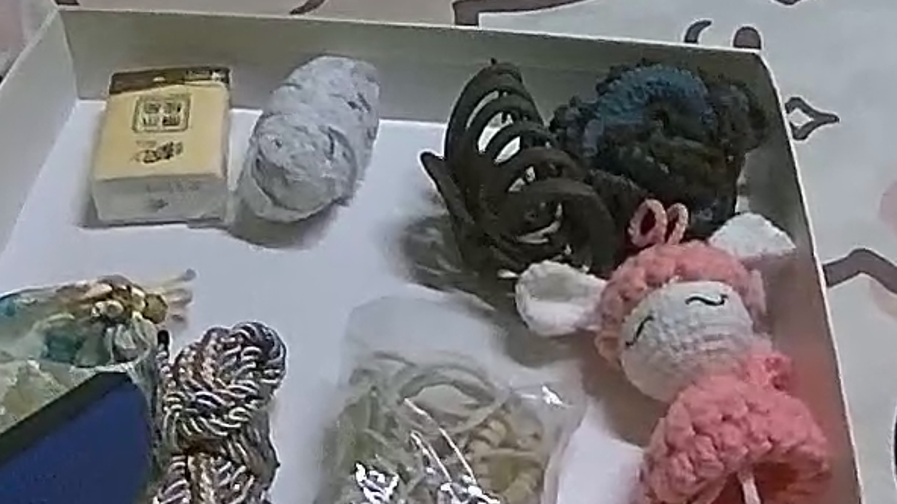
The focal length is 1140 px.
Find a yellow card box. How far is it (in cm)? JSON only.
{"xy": [164, 146], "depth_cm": 43.6}
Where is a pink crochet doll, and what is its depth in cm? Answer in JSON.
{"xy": [709, 407], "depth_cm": 33.7}
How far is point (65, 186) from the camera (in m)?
0.45
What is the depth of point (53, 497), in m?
0.11
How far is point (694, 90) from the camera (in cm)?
43.4
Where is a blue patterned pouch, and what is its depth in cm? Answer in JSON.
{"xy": [12, 354], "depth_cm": 34.7}
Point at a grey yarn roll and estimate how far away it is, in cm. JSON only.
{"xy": [308, 136], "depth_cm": 42.6}
